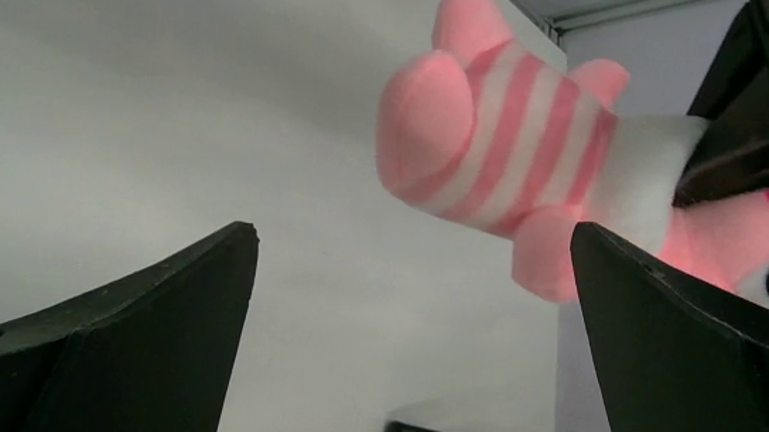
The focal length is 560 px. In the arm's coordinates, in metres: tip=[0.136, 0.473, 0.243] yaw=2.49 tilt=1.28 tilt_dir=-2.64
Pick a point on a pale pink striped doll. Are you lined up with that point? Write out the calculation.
Pale pink striped doll: at (506, 147)
Spot straight below the gripper: (54, 245)
Offset right in the image ≈ 0.058 m
Offset up in the image ≈ 0.034 m
Image right, in the arm's axes = (cos(yaw), sin(yaw)) = (cos(2.49), sin(2.49)) = (-0.795, 0.606)
Image up, in the arm's axes = (-sin(yaw), cos(yaw)) = (-0.606, -0.795)
Move = offset right × image right + offset up × image up = 0.058 × (-0.795, 0.606) + 0.034 × (-0.606, -0.795) = (-0.067, 0.008) m
New position = tip + move = (0.136, 0.473) + (-0.067, 0.008) = (0.069, 0.481) m
Length of the move = √((-0.067)² + 0.008²) = 0.067 m
Lined up (within 0.02 m)? 0.067 ≥ 0.02, so no
